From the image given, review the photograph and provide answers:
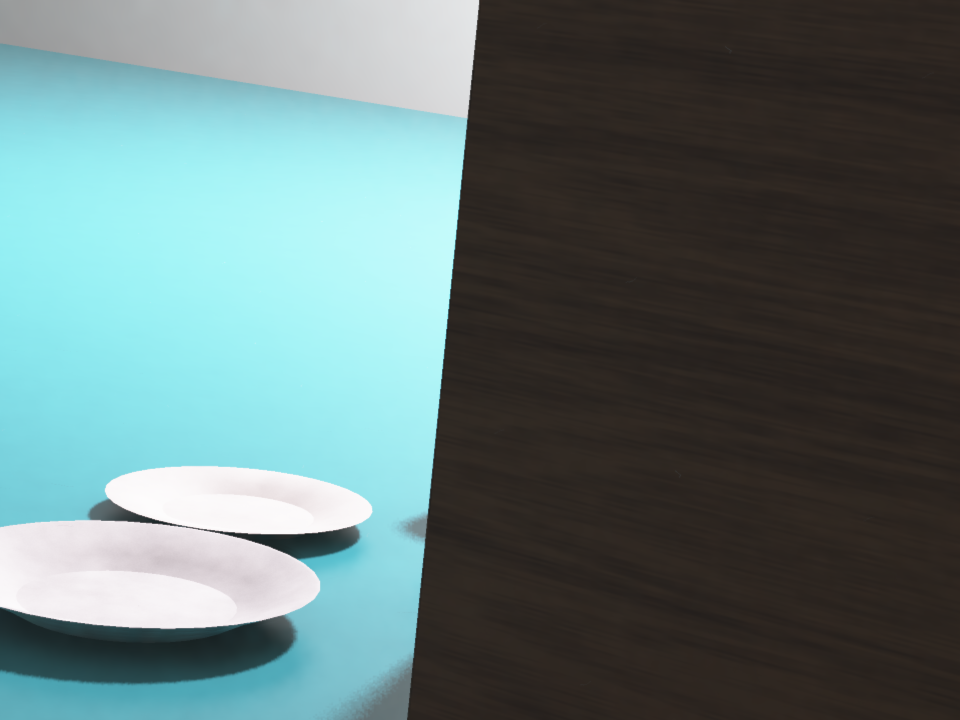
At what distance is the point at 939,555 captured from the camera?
1.055 meters

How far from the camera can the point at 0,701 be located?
1319 millimetres

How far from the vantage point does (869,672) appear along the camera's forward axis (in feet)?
3.539

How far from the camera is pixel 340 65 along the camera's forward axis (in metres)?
5.653

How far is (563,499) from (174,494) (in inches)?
26.74

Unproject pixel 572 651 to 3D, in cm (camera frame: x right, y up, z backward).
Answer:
(4.4, -13.9, -116.4)

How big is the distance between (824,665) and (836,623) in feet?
0.067

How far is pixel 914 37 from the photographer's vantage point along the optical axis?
3.410ft

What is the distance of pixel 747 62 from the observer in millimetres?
1084

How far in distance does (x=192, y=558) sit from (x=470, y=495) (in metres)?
0.451

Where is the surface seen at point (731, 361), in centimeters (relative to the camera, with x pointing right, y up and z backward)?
(11.4, -0.1, -110.2)

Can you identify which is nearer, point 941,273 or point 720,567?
point 941,273

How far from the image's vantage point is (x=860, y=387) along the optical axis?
1068mm

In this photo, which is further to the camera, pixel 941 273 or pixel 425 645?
pixel 425 645

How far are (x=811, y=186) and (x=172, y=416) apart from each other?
1.087 m

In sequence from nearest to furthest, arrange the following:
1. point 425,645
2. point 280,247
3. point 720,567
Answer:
point 720,567, point 425,645, point 280,247

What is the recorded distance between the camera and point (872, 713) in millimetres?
1080
